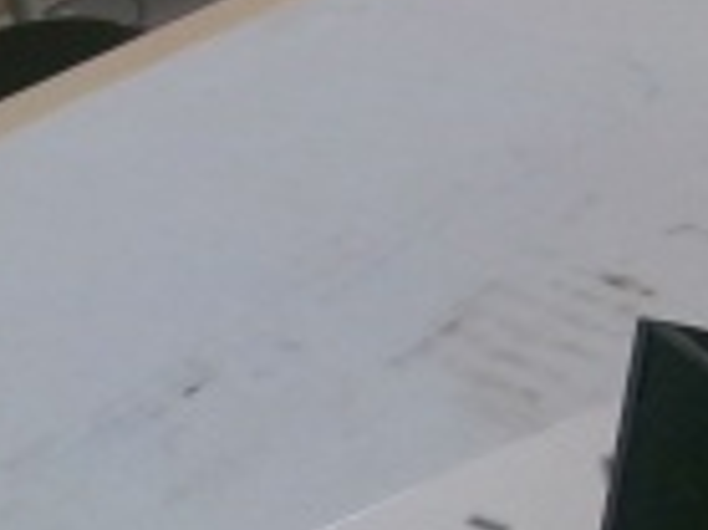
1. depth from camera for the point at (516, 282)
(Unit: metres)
0.340 m
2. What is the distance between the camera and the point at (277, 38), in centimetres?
51.9 cm
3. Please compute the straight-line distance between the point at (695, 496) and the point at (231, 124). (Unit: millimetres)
368 mm
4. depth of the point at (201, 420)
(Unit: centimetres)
29.9 cm
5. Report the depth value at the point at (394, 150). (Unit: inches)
16.4 in
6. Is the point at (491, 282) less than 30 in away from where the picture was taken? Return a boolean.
true
